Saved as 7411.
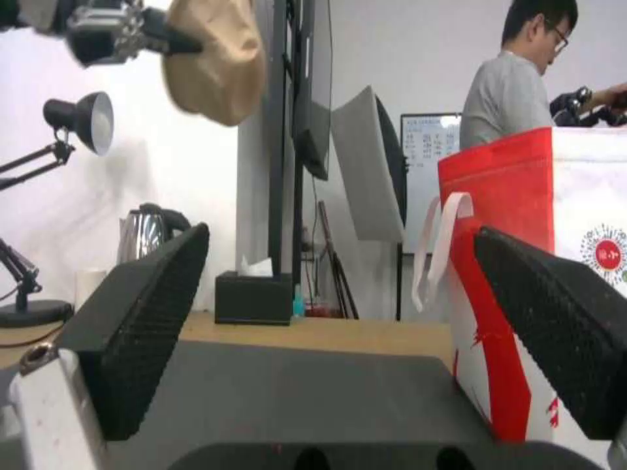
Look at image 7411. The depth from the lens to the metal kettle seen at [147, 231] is 0.854 m.
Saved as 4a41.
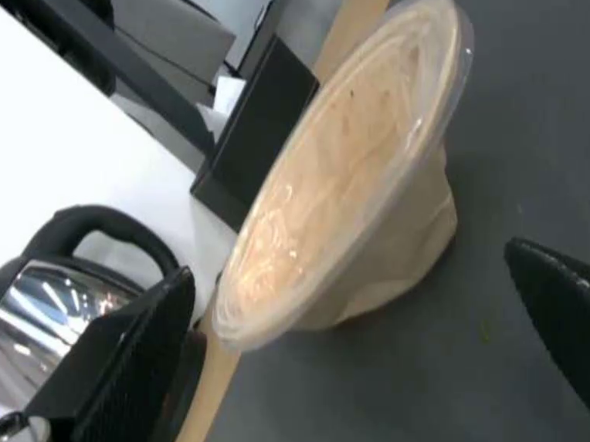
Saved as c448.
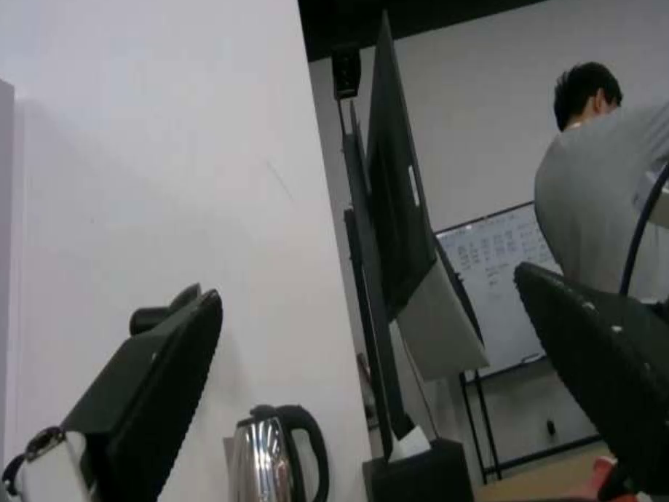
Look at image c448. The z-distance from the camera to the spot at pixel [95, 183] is 0.990 m.
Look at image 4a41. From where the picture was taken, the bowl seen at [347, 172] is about 0.246 m away.
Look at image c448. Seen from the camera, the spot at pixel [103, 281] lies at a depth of 0.933 m.
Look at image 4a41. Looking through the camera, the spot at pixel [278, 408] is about 0.279 m away.
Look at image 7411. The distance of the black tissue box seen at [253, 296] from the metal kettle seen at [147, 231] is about 0.314 m.
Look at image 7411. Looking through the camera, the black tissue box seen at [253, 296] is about 0.848 m away.
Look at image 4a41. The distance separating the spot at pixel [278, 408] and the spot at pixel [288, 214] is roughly 0.109 m.
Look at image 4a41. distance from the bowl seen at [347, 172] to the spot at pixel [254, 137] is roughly 0.304 m
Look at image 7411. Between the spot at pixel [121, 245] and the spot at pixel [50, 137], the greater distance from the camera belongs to the spot at pixel [50, 137].
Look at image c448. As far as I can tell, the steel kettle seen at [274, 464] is 0.698 m from the camera.
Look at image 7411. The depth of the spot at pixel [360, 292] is 3.253 m.
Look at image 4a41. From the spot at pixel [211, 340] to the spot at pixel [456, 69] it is 0.441 m.
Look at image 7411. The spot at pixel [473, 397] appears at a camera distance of 0.447 m.
